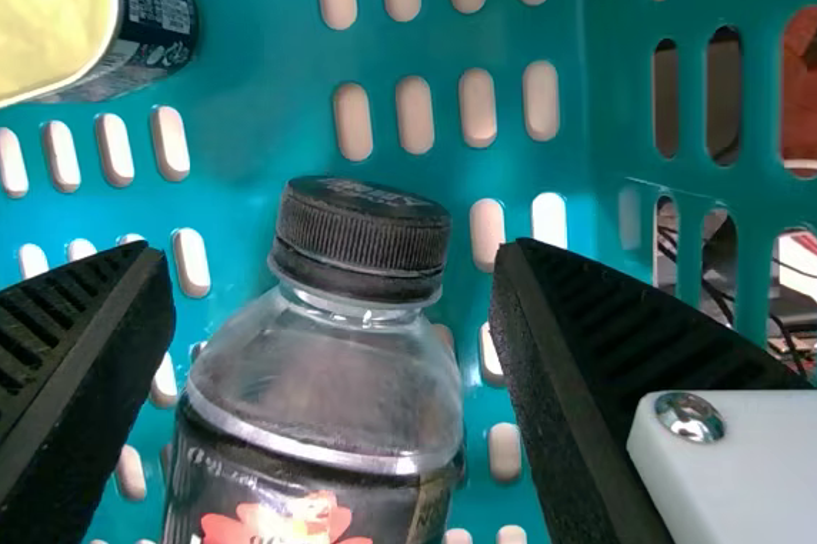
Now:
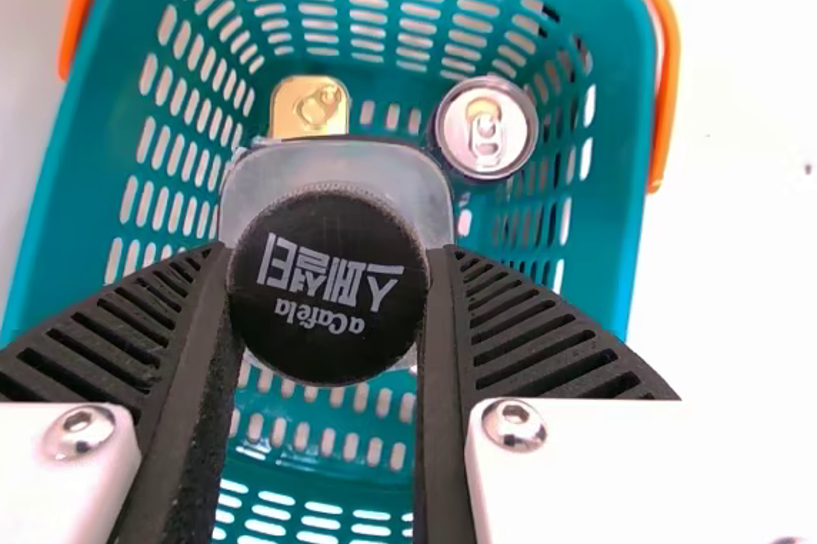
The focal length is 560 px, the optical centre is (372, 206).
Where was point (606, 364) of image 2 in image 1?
on the gripper
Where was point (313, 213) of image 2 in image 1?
moved
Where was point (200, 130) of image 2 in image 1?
out of view
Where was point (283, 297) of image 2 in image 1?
moved
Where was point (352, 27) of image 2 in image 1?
out of view
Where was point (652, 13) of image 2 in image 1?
out of view
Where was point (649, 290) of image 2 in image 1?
out of view
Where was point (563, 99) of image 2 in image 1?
out of view
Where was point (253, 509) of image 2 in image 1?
out of view
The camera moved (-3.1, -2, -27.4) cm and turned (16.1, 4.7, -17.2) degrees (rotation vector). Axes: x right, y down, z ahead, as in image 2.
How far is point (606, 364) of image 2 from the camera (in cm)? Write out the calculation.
In image 1: it moves with the camera, so can't triangulate
Depth by eye ~ 8.4 cm
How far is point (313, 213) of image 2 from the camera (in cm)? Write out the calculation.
In image 1: it moved, so can't triangulate
Depth by eye ~ 10.6 cm
